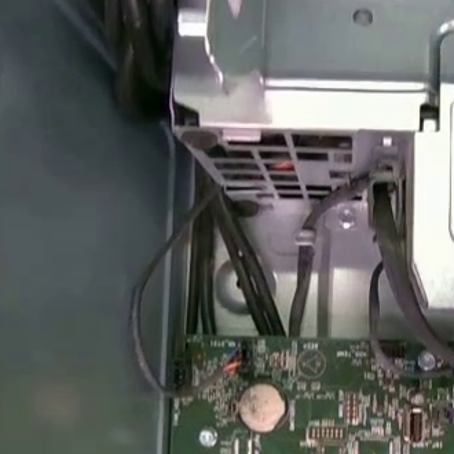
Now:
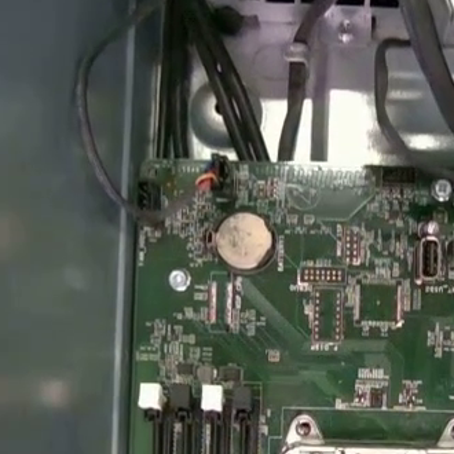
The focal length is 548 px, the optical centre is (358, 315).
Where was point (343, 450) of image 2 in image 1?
out of view
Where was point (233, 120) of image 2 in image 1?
[251, 294]
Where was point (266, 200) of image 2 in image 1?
[279, 369]
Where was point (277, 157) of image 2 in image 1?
[288, 326]
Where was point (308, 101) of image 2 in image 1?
[315, 274]
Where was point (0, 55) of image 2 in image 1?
[84, 327]
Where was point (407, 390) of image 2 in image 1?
out of view
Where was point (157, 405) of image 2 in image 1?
out of view
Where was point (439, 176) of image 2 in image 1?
[424, 350]
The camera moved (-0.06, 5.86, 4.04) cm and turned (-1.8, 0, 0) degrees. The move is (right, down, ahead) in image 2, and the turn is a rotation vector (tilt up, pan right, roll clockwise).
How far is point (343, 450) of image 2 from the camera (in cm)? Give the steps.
In image 1: out of view, so can't triangulate
Estimated depth ≈ 19.4 cm
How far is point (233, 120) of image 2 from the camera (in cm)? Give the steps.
In image 1: (251, 294)
Lens distortion: small
Without the rotation = (251, 294) rotated by (1.8, 0, 0) degrees = (251, 277)
Disparity in y = 277 - 120 = 157 px
Pixels from centre = 277 - 315 = -38 px
Depth = (focal length * move down - pixels from centre * move ahead) / disparity = (548 * 5.86 - (-38) * 4.04) / 157 = (3211.28 - (-153.52)) / 157 = 3364.8 / 157 = 21.4 cm
